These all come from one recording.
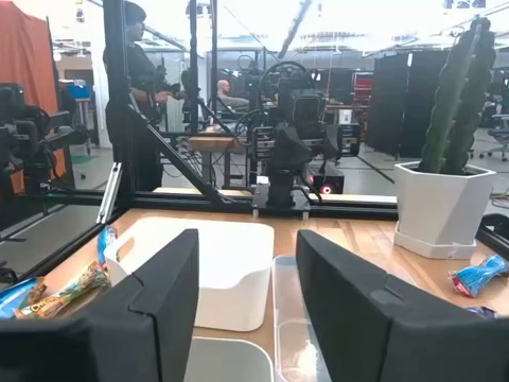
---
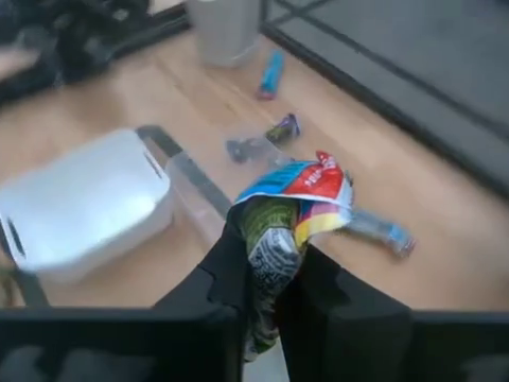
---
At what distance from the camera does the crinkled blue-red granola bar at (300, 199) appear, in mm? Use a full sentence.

The estimated depth of the crinkled blue-red granola bar at (300, 199) from the camera is 84 millimetres.

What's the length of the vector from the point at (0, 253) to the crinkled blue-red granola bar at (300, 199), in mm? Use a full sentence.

The estimated distance from the crinkled blue-red granola bar at (300, 199) to the point at (0, 253) is 515 millimetres.

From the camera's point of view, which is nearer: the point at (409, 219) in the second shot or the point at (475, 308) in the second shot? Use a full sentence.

Of the two, the point at (409, 219) in the second shot and the point at (475, 308) in the second shot, the one nearest the camera is the point at (475, 308) in the second shot.

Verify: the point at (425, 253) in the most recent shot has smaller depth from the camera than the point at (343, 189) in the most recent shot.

no

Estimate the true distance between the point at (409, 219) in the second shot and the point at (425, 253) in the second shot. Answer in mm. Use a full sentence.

The straight-line distance between the point at (409, 219) in the second shot and the point at (425, 253) in the second shot is 55 millimetres.

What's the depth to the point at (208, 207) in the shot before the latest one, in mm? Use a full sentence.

Relative to the camera, the point at (208, 207) in the shot before the latest one sits at a depth of 785 millimetres.

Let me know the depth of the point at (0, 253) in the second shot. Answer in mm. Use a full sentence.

The depth at the point at (0, 253) in the second shot is 442 millimetres.

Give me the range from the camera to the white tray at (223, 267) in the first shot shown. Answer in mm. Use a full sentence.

The photo places the white tray at (223, 267) in the first shot shown at a depth of 505 millimetres.

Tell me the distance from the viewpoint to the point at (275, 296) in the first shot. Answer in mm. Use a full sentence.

The point at (275, 296) in the first shot lies at roughly 465 millimetres from the camera.

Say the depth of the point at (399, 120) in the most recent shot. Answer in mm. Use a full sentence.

The depth at the point at (399, 120) in the most recent shot is 609 millimetres.

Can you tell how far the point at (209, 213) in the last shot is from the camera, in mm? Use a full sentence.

Measured from the camera, the point at (209, 213) in the last shot is 501 millimetres away.

